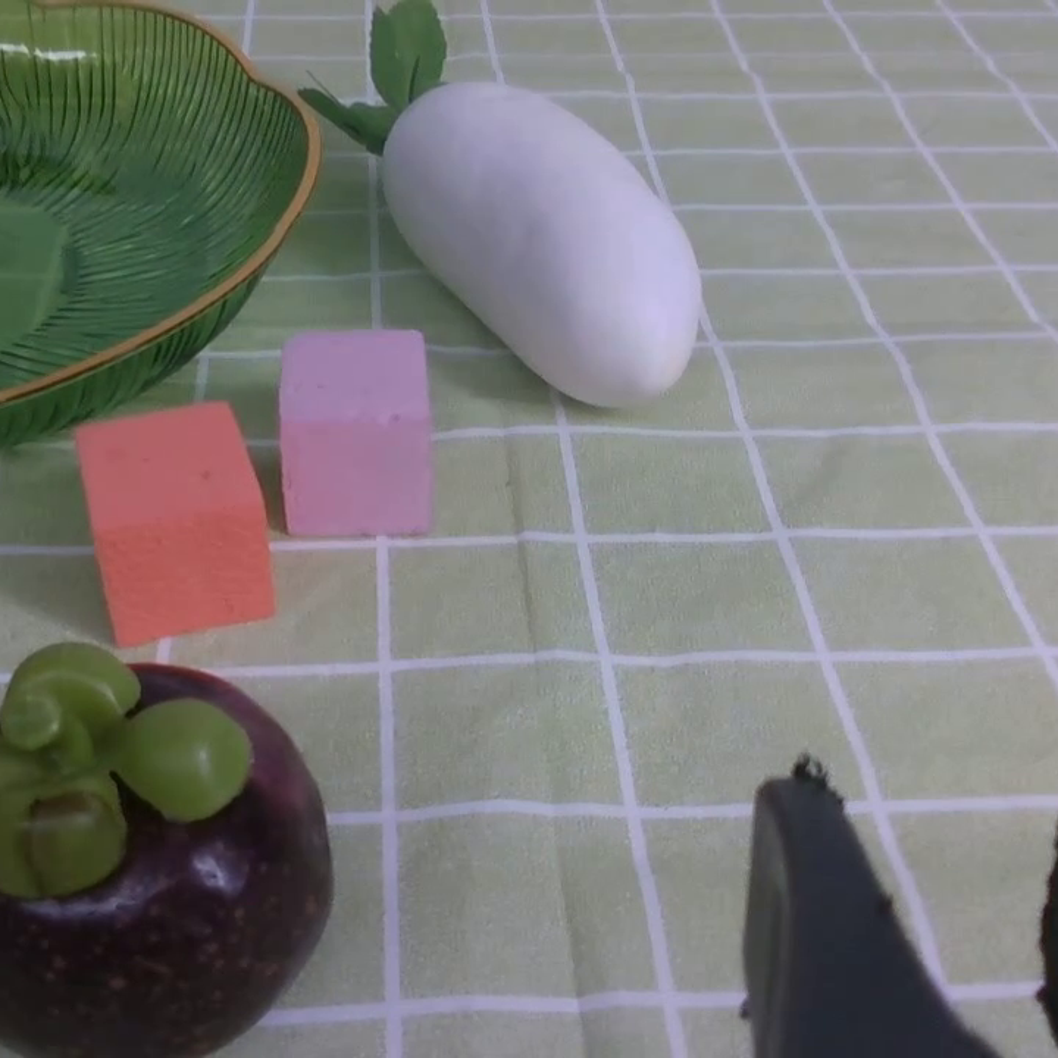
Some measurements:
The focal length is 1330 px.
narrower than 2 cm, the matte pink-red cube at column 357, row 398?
nope

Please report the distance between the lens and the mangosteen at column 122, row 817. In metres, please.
0.192 m or so.

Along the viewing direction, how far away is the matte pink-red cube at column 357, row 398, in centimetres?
Close to 29.5 cm.

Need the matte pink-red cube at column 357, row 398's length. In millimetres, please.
Roughly 48 mm at its longest.

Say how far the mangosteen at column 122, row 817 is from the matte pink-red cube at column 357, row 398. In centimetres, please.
Around 12.9 cm.

